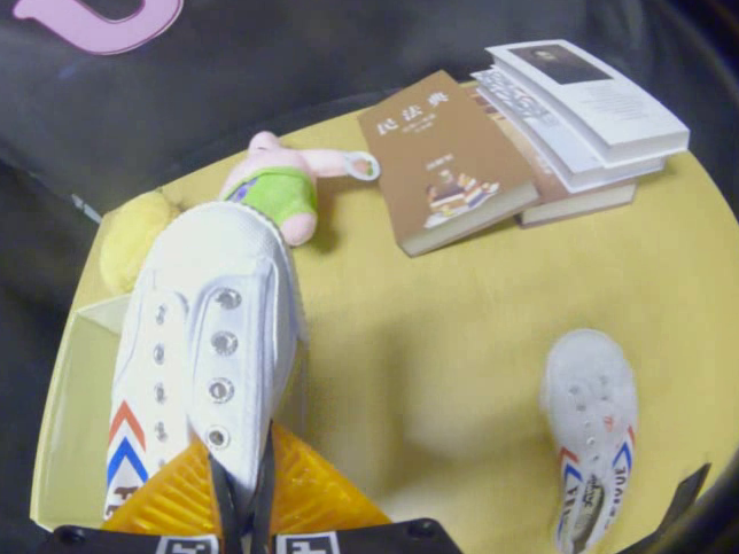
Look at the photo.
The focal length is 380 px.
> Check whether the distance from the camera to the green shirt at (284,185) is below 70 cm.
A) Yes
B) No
A
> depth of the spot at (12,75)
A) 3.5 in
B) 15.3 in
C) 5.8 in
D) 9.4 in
B
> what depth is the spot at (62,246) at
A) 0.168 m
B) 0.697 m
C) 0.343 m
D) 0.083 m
B
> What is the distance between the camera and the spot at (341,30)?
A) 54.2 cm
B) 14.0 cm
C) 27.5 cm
A
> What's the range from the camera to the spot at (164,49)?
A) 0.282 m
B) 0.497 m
B
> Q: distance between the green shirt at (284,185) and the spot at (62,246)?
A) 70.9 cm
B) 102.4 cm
A
